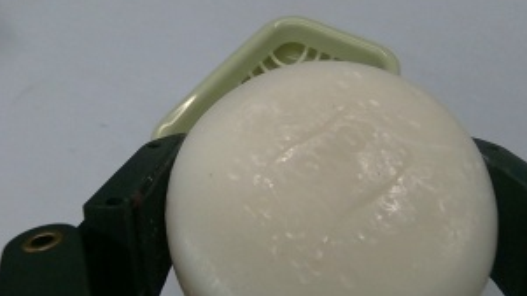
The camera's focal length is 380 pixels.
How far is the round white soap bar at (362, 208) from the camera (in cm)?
7.2
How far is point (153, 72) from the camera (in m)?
0.25
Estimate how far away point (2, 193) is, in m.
0.21
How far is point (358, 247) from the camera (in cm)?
6.5
